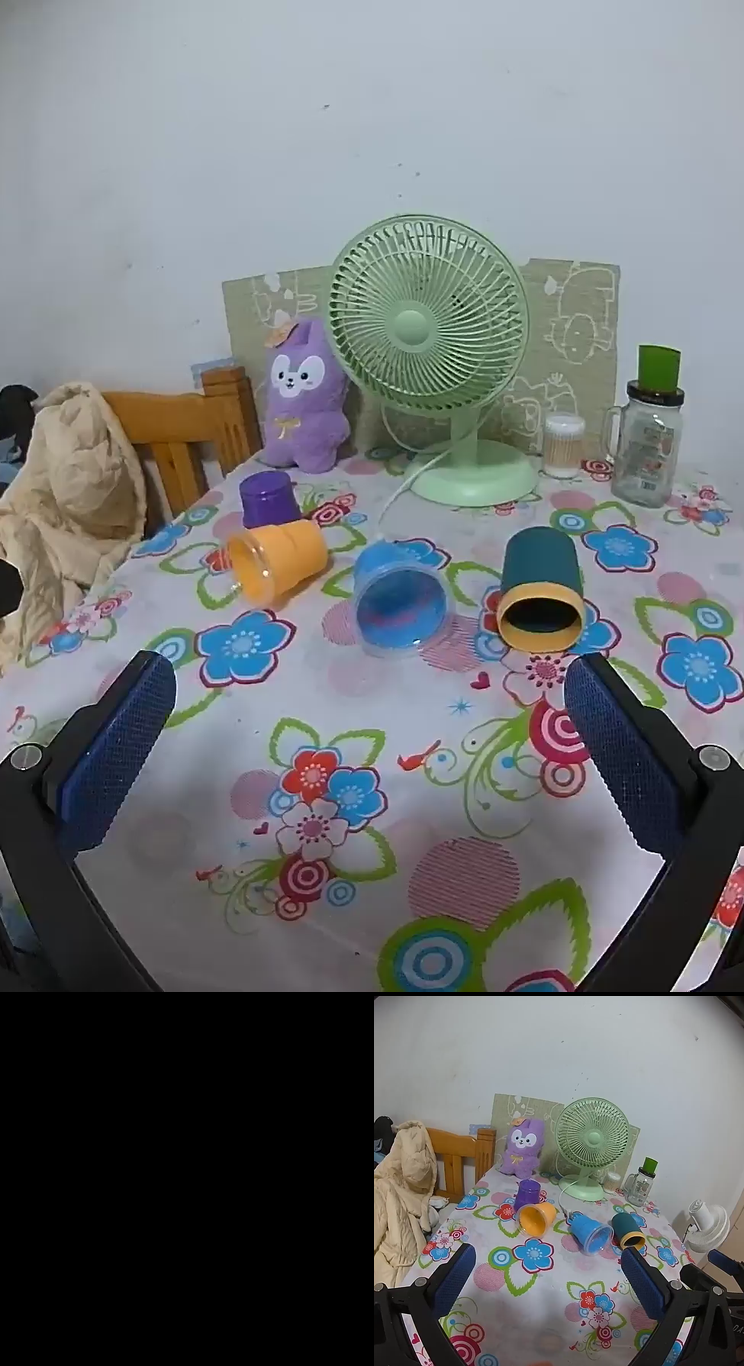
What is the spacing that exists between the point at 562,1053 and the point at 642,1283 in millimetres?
708

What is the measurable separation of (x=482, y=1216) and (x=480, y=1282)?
18.7 cm

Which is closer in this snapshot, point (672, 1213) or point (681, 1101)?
point (681, 1101)

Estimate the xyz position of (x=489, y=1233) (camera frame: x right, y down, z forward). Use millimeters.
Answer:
(-151, 113, 348)

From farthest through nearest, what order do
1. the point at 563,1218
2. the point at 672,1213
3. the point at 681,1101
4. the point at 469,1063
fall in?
the point at 672,1213 → the point at 681,1101 → the point at 469,1063 → the point at 563,1218

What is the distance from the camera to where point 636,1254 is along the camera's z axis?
0.310ft

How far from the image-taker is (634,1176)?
0.648 metres

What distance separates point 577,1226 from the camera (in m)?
0.383

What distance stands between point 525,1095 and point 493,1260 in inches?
22.51

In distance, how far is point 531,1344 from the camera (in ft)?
0.527

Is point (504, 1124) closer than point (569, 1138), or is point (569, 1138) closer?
point (569, 1138)

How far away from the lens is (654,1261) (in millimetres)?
368

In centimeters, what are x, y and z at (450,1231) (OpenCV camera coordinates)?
(-23.5, 10.6, 31.4)

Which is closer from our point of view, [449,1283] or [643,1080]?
[449,1283]

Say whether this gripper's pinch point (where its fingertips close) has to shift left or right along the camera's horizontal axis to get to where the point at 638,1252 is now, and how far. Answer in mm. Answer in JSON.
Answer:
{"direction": "right", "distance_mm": 60}

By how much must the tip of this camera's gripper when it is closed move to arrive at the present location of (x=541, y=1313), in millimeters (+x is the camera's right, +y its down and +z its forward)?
(-14, 160, 86)

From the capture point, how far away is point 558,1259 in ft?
1.081

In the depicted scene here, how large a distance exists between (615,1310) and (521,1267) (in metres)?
0.194

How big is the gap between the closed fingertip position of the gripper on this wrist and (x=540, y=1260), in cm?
22.2

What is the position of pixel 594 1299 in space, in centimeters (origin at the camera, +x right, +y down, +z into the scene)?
(6.7, 20.9, 25.5)

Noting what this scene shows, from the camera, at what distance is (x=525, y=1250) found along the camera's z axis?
1.084 feet

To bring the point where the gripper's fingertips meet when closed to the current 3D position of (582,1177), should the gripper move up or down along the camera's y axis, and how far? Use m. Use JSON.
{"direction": "up", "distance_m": 0.060}

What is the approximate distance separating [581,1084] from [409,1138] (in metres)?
0.683

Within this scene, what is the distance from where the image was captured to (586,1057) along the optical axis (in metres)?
0.541

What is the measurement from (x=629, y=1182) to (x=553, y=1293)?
0.541m

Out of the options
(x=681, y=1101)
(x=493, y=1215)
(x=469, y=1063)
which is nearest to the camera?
(x=493, y=1215)

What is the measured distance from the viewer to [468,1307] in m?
0.186
